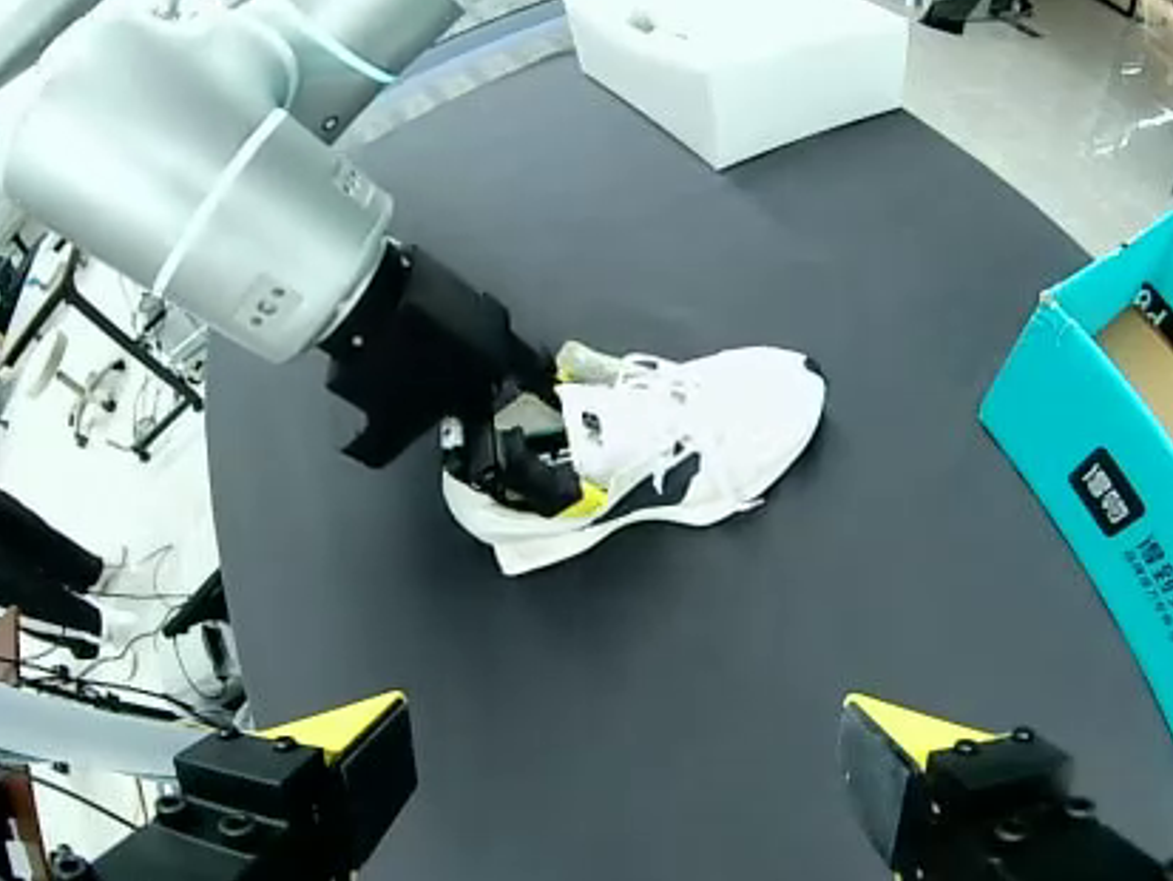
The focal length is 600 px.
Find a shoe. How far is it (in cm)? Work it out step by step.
Position in the image: (671, 441)
Edges: (614, 360), (655, 519)
Apparent span = √((655 - 614)² + (519 - 360)²) = 164 px
Physical span ≈ 11.6 cm
Depth = focal length · physical span / apparent span = 600 · 11.6 / 164 = 42.4 cm
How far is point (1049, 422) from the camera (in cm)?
35.3
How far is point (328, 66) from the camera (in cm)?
22.1
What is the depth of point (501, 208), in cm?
64.1
